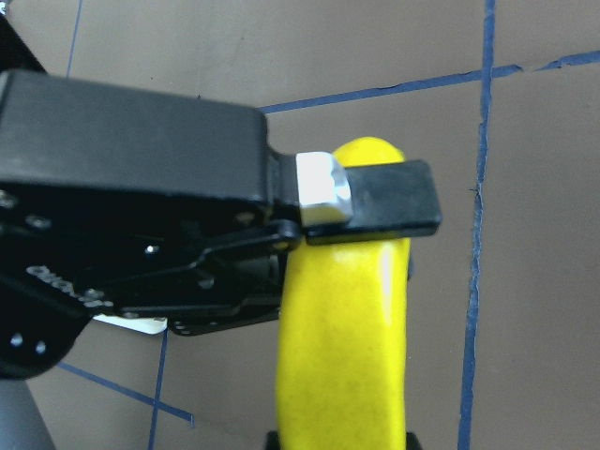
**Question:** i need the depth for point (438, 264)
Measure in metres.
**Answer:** Approx. 0.402 metres

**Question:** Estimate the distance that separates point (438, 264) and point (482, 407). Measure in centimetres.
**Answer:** Approx. 12.5 centimetres

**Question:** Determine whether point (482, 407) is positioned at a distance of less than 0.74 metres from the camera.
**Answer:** Yes

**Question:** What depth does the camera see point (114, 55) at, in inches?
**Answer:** Approx. 30.7 inches

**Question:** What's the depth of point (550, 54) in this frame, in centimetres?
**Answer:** Approx. 37.4 centimetres

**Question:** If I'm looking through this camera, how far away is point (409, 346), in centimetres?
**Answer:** Approx. 40.6 centimetres

